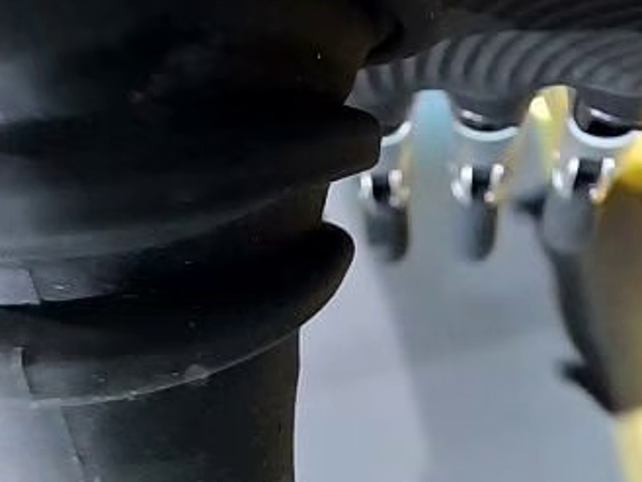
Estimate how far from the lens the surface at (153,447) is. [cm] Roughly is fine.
8 cm

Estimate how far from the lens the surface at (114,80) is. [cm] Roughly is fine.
6 cm

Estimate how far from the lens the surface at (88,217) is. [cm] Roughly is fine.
6 cm

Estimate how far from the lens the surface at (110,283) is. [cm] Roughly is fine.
6 cm

